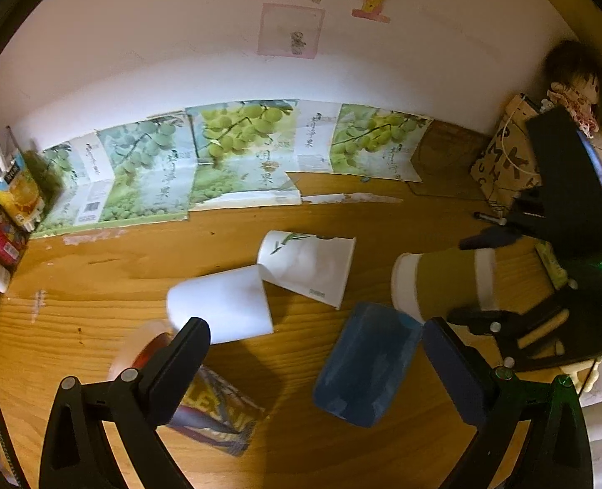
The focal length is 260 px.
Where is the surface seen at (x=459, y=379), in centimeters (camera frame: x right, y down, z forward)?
(5.5, 4.8, 6.8)

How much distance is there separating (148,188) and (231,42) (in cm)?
23.6

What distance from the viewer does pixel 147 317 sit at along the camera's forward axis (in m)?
0.235

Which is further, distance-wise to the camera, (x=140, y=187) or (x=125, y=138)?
(x=140, y=187)

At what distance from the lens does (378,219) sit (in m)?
0.340

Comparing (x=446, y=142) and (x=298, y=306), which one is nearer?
(x=298, y=306)

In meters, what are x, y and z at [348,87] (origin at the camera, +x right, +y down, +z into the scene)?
(0.061, -0.212, 0.293)

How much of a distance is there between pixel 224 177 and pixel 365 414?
33.9 cm

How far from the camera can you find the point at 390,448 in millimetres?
183

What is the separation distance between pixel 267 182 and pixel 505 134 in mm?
428

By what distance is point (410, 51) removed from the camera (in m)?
0.245

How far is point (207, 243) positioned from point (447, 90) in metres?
0.413

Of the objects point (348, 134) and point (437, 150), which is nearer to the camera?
point (348, 134)

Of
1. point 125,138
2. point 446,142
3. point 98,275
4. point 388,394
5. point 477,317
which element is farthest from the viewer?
point 446,142

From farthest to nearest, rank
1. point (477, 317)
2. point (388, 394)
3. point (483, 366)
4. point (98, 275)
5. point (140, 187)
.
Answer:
point (140, 187) > point (98, 275) > point (388, 394) > point (477, 317) > point (483, 366)

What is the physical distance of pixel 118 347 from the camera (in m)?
0.209

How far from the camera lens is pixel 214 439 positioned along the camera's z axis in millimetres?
137

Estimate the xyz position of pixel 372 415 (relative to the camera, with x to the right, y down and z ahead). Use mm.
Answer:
(57, 141, 170)

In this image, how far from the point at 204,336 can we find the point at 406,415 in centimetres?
22.6

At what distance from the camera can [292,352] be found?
23.5 centimetres

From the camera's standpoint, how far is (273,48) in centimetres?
23.7

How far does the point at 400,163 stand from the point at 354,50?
0.731 feet

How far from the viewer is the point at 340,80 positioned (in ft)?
0.930
